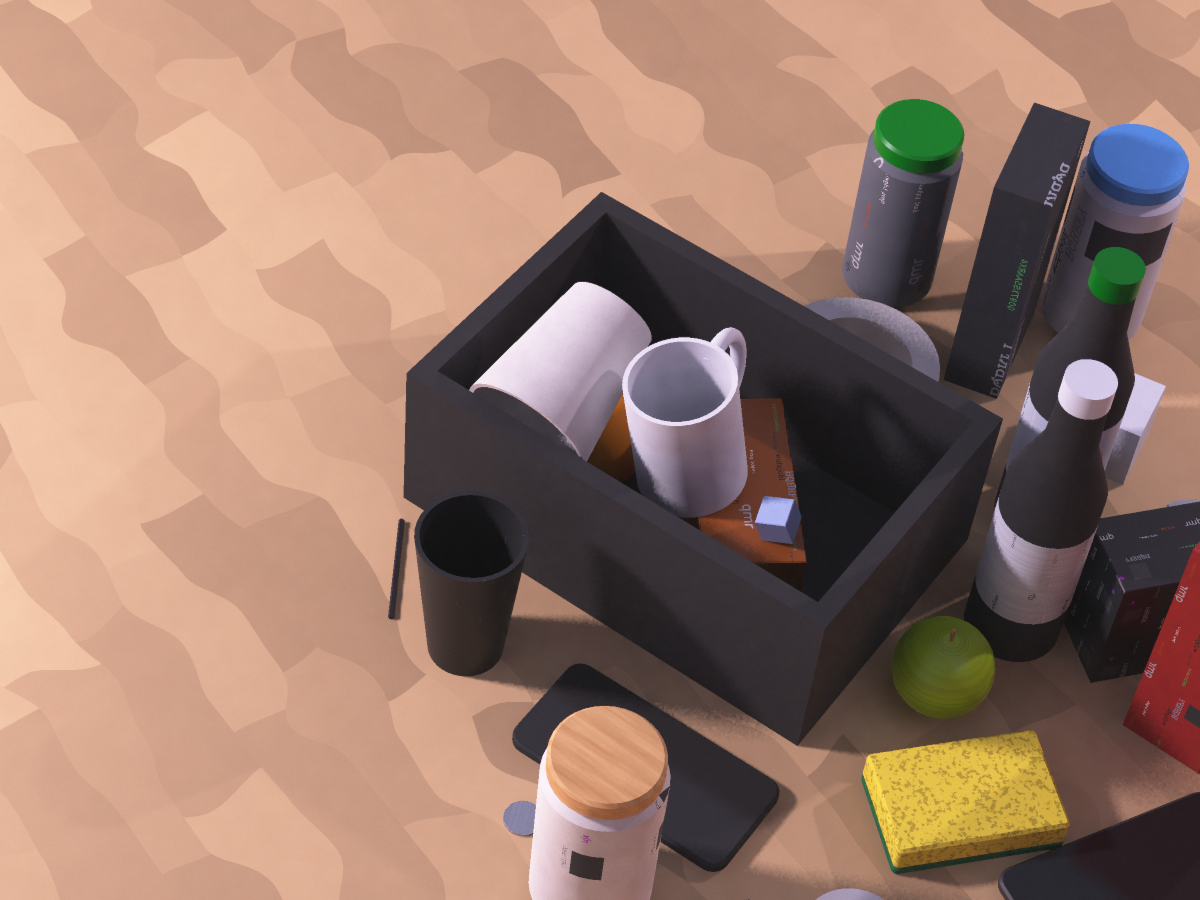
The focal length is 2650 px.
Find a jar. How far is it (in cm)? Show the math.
Location: (599, 808)
Opposite edges: (537, 799), (664, 812)
Size in pixels = √((664 - 537)² + (812 - 799)²) = 128 px
Actual size ≈ 6.8 cm
Distance = focal length · actual size / size in pixels = 2650 · 6.8 / 128 = 140.8 cm
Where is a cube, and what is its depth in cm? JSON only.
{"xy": [778, 519], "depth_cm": 156.4}
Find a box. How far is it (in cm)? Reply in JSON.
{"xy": [1015, 248], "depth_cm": 166.5}
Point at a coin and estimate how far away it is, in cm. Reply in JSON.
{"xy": [520, 818], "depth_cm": 153.3}
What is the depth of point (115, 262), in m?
1.790
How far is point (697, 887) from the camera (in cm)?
151.4
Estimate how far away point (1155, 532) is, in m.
1.584
